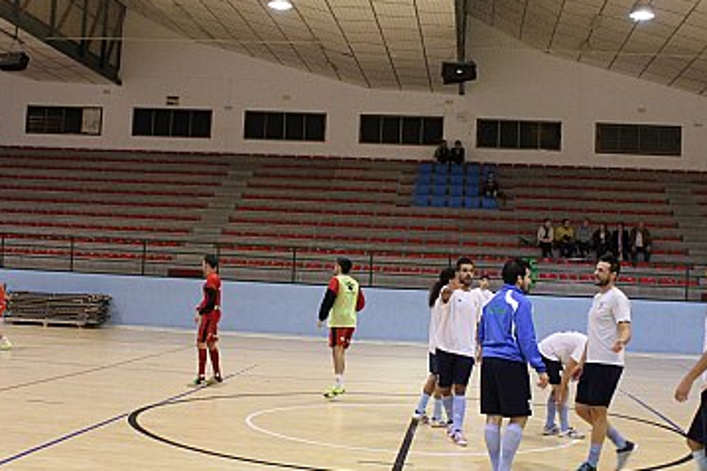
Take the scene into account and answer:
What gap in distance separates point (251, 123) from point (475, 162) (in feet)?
24.9

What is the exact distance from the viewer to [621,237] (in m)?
24.4

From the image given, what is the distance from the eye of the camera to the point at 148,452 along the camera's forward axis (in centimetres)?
777

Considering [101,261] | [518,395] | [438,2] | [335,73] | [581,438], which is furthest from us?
[335,73]

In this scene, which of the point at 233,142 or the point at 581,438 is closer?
the point at 581,438

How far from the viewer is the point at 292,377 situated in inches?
558

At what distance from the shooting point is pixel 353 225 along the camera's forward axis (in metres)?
27.0

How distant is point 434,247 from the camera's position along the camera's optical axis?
84.8 ft

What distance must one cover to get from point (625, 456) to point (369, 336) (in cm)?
1475

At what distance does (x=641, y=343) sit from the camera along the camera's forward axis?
21904 millimetres

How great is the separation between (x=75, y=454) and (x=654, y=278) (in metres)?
18.2

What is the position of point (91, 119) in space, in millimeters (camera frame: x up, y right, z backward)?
(3949, -8897, -31751)

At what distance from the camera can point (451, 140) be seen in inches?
1201

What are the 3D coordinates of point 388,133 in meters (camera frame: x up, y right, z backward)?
(3.39, 1.18, -30.84)

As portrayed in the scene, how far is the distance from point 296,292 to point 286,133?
9360 mm

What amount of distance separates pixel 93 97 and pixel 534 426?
24.9 meters

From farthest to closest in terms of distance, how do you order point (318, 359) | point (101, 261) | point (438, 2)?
point (101, 261), point (438, 2), point (318, 359)

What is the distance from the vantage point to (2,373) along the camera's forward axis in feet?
42.8

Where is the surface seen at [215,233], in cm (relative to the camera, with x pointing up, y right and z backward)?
(6, -396, -2685)

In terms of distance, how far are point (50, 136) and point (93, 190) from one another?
3961 mm

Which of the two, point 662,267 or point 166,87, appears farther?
point 166,87

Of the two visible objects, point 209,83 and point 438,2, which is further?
point 209,83

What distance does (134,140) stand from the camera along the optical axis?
103ft
